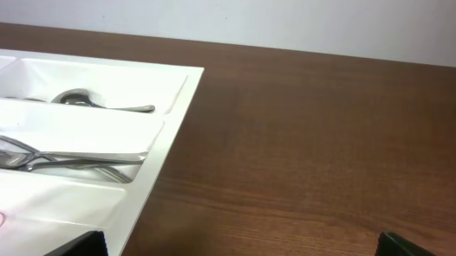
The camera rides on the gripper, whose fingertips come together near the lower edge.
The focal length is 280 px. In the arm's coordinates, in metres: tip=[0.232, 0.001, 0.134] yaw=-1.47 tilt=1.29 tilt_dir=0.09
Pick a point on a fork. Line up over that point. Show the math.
Fork: pixel (1, 157)
Spot straight below the gripper: below the picture
Offset right in the picture ≈ -0.258 m
Offset up in the picture ≈ 0.172 m
Picture right, in the arm's axes = (cos(yaw), sin(yaw)) = (cos(-1.47), sin(-1.47)) = (0.101, -0.995)
Picture up, in the arm's axes = (-sin(yaw), cos(yaw)) = (0.995, 0.101)
Move = offset right × picture right + offset up × picture up = -0.258 × (0.101, -0.995) + 0.172 × (0.995, 0.101) = (0.145, 0.274) m
Goal = tip + move = (0.232, 0.001) + (0.145, 0.274) = (0.377, 0.275) m
Distance to move = √(0.145² + 0.274²) = 0.310 m
Already lined up (within 0.02 m)? 0.310 ≥ 0.02, so no
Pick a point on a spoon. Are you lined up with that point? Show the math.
Spoon: pixel (74, 97)
Spot straight below the gripper: below the picture
Offset right in the picture ≈ -0.226 m
Offset up in the picture ≈ 0.287 m
Picture right, in the arm's axes = (cos(yaw), sin(yaw)) = (cos(-1.47), sin(-1.47)) = (0.101, -0.995)
Picture up, in the arm's axes = (-sin(yaw), cos(yaw)) = (0.995, 0.101)
Move = offset right × picture right + offset up × picture up = -0.226 × (0.101, -0.995) + 0.287 × (0.995, 0.101) = (0.263, 0.254) m
Goal = tip + move = (0.232, 0.001) + (0.263, 0.254) = (0.495, 0.255) m
Distance to move = √(0.263² + 0.254²) = 0.366 m
Lined up (within 0.02 m)? 0.366 ≥ 0.02, so no
